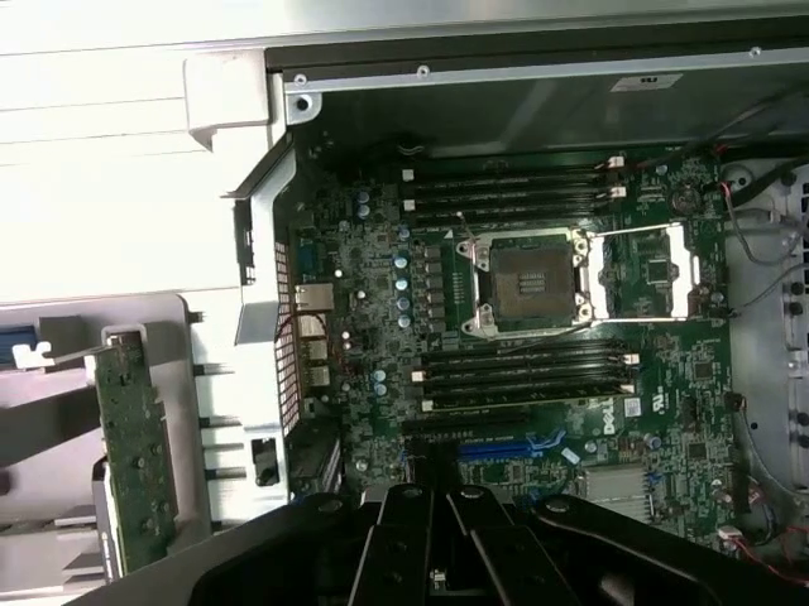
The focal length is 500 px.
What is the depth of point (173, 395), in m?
0.37
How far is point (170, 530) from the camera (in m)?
0.34
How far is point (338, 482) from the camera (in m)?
0.33
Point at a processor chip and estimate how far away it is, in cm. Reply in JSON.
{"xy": [532, 278], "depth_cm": 35.2}
